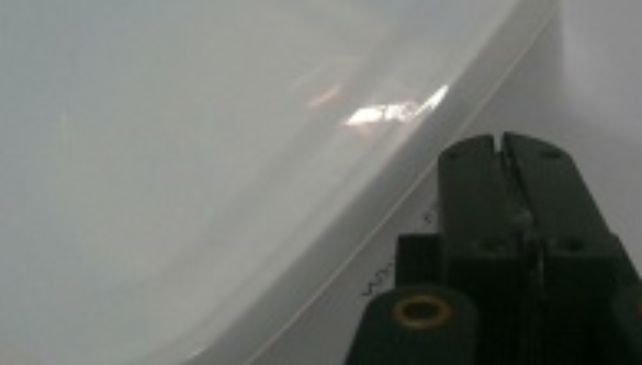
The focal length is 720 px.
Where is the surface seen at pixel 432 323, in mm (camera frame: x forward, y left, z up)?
(71, -11, -14)

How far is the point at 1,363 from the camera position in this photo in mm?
173

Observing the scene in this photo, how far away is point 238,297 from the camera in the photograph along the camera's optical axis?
0.17 meters

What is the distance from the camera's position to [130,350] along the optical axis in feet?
0.54

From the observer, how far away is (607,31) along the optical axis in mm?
160

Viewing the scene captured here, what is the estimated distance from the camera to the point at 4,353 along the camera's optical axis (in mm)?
174

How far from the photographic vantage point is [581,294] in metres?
0.07

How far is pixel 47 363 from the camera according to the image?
0.551 feet

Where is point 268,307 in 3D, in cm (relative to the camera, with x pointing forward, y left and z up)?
(16.5, 1.1, -2.8)

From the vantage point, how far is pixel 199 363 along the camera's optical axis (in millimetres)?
160

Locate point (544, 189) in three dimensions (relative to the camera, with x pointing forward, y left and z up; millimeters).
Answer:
(91, -29, -1)

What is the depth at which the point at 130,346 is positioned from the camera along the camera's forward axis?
0.17 meters
